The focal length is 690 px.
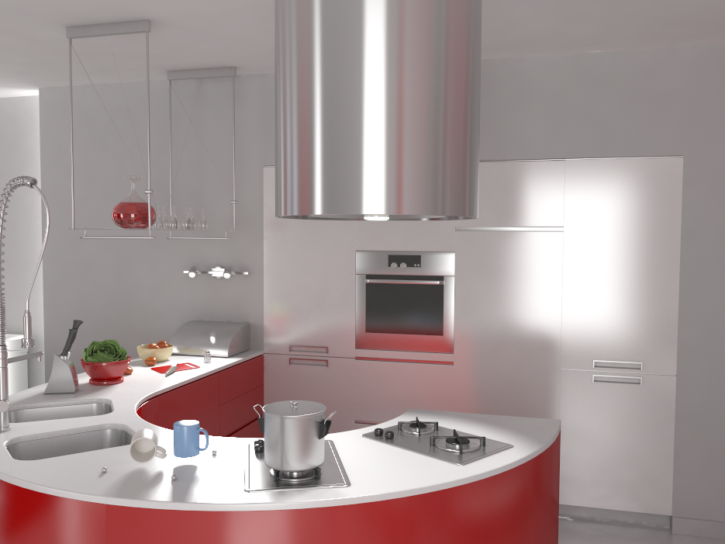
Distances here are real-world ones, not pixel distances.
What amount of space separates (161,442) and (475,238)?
2217 millimetres

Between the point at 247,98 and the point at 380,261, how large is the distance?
1.32 meters

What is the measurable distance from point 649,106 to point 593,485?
209 centimetres

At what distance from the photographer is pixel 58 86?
15.3 ft

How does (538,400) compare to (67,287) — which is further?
(67,287)

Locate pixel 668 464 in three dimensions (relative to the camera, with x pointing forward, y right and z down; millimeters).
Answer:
(3722, 1659, 1044)

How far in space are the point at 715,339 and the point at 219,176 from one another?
3.03 m

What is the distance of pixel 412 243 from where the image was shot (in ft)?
13.3

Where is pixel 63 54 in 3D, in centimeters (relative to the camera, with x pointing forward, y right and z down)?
(385, -167, -121)

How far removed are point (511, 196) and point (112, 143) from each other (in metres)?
2.62

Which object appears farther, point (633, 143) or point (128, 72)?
point (128, 72)

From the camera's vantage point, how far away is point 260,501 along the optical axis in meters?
1.84

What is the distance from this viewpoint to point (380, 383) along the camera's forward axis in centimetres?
414

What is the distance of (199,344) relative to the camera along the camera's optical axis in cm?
412

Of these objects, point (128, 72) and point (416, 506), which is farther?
point (128, 72)

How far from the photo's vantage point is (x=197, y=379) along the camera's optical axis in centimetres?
356

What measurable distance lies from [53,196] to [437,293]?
2718mm

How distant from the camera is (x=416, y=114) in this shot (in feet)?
6.20

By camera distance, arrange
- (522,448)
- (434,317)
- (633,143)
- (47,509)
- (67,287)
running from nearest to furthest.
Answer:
(47,509) < (522,448) < (633,143) < (434,317) < (67,287)

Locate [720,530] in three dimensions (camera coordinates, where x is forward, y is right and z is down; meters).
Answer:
(3.65, 1.91, 1.38)

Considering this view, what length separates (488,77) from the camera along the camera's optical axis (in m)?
3.89

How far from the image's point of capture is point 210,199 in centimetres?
439

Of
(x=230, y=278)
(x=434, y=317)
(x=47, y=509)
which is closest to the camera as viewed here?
(x=47, y=509)
